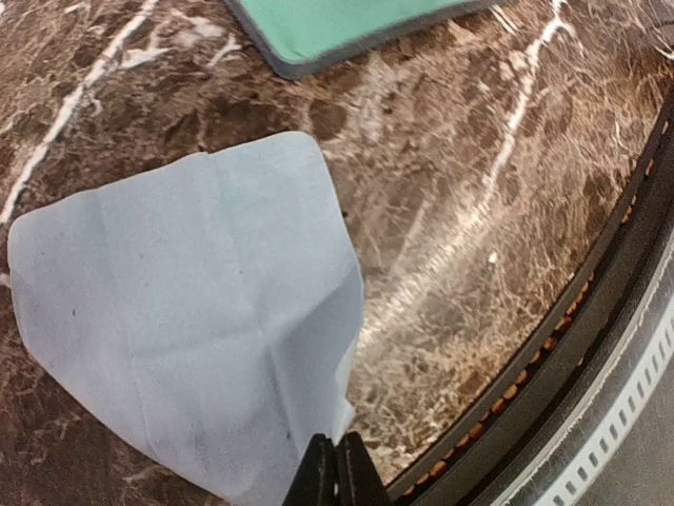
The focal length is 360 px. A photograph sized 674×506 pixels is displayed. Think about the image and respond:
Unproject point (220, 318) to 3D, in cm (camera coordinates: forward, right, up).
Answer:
(11.8, -3.7, -2.2)

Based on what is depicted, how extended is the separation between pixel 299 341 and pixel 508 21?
189 millimetres

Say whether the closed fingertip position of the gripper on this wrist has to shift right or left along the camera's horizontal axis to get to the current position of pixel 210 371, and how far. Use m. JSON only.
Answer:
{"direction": "left", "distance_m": 0.043}

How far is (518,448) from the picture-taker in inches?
5.69

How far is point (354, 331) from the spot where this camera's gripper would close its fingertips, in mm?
44

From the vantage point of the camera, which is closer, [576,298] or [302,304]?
[302,304]

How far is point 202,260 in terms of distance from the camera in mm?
120

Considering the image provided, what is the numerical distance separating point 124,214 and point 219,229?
3.7 cm

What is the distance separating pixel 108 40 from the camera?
0.116 metres

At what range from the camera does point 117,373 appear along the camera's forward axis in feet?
0.369

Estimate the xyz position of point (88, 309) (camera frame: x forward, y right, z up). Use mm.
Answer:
(112, -88, -20)

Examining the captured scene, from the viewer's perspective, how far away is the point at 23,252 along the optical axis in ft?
0.357

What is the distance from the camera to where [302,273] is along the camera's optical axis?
125 millimetres

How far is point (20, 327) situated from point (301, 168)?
0.132 meters

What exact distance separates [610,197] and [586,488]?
0.580 feet

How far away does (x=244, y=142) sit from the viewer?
126mm

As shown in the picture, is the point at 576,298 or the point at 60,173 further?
the point at 576,298

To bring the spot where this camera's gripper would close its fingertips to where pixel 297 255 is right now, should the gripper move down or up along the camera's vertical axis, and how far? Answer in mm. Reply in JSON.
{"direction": "up", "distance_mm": 54}

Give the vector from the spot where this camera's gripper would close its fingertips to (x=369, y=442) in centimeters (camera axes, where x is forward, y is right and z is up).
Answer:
(4.0, 1.4, -2.2)

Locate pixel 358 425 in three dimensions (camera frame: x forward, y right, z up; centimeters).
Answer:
(13.1, 1.2, -6.7)

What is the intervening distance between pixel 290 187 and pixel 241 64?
55mm

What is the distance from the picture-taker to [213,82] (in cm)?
12.4

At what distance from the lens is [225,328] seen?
0.388 feet

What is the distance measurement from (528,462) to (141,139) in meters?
0.229
